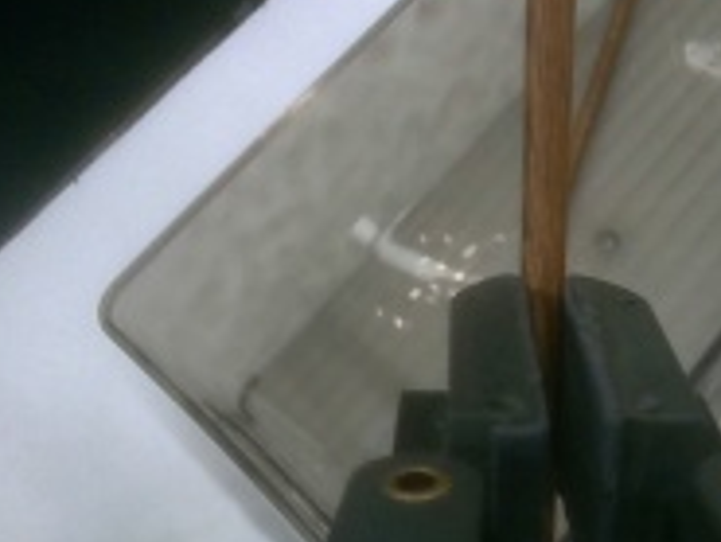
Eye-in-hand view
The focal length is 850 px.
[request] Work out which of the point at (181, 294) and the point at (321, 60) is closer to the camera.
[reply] The point at (181, 294)
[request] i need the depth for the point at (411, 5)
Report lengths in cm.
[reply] 28.1 cm
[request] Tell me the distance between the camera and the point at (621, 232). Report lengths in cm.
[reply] 28.5 cm
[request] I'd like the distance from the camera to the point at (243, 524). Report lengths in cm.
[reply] 29.0 cm
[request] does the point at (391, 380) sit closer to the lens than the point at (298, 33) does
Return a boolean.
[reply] True
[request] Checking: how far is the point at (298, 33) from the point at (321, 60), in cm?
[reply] 2.5 cm
